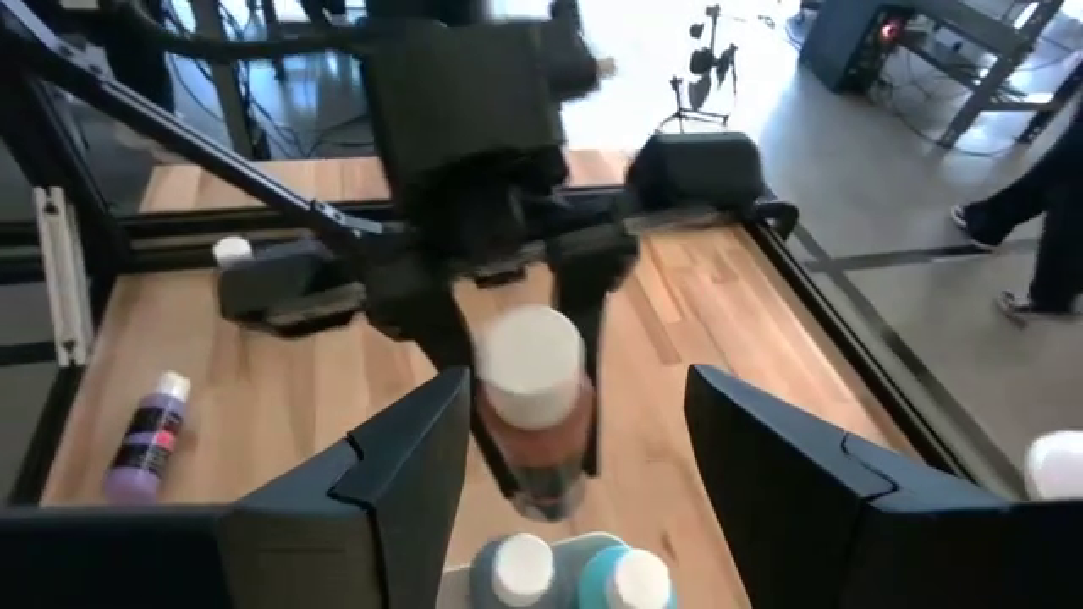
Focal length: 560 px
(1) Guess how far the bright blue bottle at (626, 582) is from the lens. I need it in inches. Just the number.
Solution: 9.9
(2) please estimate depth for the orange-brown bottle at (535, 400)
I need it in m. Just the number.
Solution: 0.139
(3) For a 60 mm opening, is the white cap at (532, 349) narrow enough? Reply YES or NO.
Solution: YES
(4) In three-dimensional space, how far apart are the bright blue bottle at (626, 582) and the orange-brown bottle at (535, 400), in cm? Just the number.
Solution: 15.8
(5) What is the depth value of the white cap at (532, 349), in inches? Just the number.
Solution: 5.6
